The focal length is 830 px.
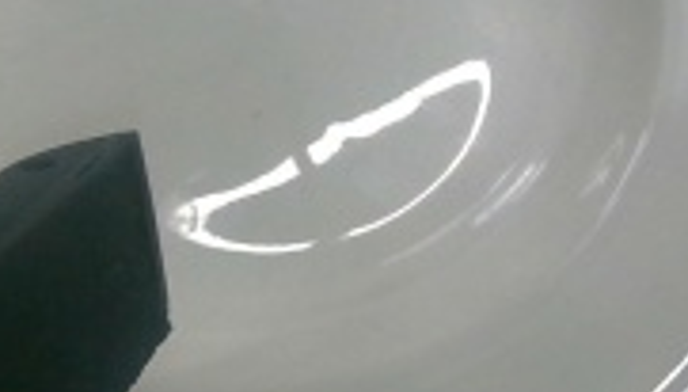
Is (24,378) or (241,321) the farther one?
(241,321)

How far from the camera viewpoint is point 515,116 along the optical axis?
6.36 inches

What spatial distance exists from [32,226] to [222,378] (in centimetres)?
6.6

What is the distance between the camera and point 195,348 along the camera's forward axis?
0.473 feet

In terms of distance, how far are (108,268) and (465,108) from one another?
95 mm

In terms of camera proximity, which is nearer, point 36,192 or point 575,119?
point 36,192

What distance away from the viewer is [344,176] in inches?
6.27

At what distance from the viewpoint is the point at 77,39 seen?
0.170m

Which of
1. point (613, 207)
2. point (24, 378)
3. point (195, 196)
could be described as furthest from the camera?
point (195, 196)

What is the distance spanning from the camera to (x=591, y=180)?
0.473 feet

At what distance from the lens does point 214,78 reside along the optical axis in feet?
0.548

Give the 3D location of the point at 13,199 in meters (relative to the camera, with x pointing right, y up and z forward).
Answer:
(-0.028, 0.000, 0.079)

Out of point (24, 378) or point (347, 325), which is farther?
point (347, 325)

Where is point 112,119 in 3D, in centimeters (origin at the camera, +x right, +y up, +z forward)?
(-4.1, 1.4, 16.4)

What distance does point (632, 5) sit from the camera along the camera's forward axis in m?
0.156

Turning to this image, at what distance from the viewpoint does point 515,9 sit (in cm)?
17.0

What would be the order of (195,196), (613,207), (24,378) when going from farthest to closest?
(195,196) → (613,207) → (24,378)

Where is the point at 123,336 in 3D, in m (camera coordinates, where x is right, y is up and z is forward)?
(-0.021, -0.014, 0.087)

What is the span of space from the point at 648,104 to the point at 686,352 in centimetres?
4.8

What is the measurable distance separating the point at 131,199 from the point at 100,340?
0.55 inches

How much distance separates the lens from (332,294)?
0.149 m

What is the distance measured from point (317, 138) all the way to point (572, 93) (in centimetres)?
5.0
